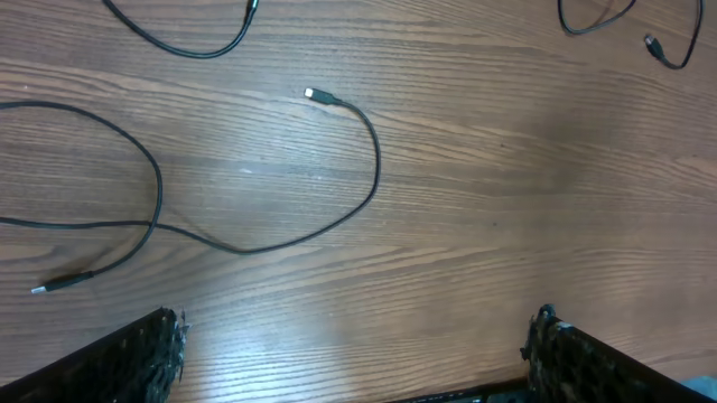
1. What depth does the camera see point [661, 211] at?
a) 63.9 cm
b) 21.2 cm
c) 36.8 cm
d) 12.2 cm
a
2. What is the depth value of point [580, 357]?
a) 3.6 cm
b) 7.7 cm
b
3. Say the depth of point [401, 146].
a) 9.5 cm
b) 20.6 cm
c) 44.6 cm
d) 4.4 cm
c
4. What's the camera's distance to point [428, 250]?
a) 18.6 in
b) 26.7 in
a
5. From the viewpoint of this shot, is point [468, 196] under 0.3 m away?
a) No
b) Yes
a
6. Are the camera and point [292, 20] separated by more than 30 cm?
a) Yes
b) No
a
